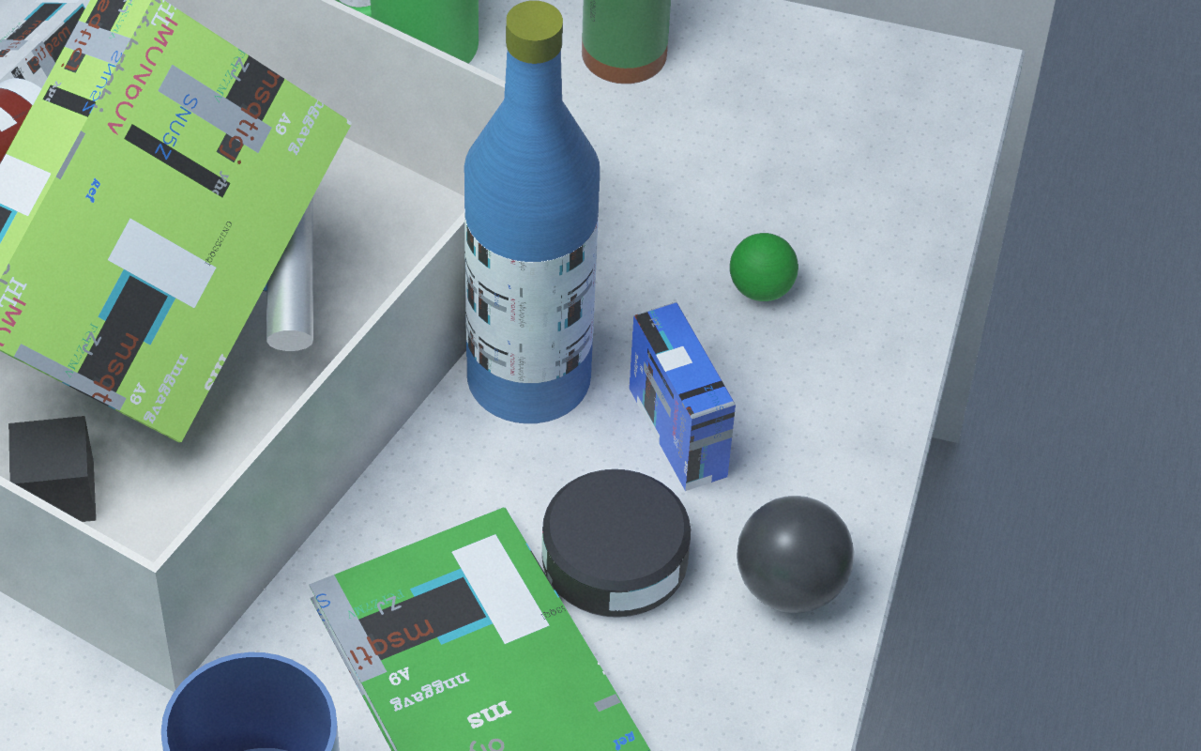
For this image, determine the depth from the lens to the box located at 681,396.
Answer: Maybe 1.60 m.
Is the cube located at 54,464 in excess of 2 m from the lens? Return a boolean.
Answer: False
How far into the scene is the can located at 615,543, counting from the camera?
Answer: About 1.58 m from the camera.
